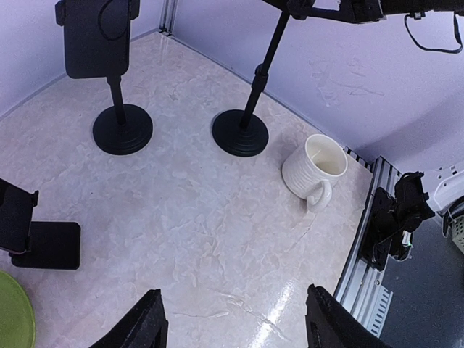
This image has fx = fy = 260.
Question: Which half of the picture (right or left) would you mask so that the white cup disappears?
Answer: right

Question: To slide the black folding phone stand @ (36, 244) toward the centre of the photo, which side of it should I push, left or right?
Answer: left

